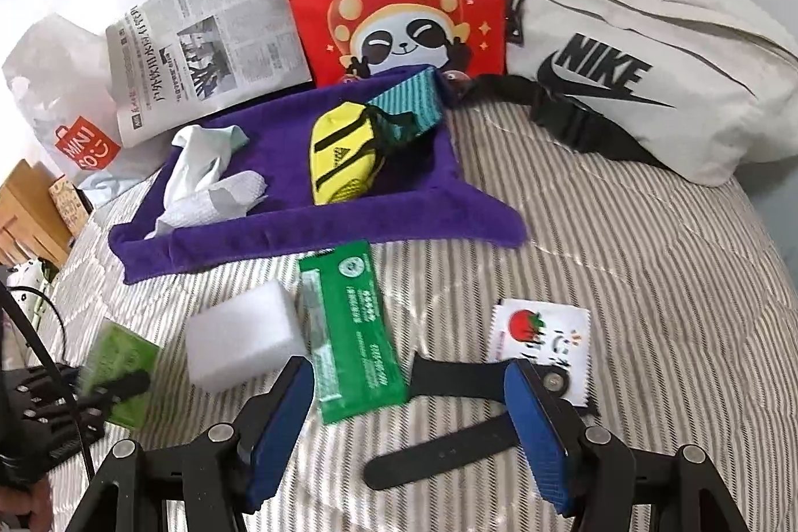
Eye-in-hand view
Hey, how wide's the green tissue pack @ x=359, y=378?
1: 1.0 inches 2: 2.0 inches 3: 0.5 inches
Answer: 2
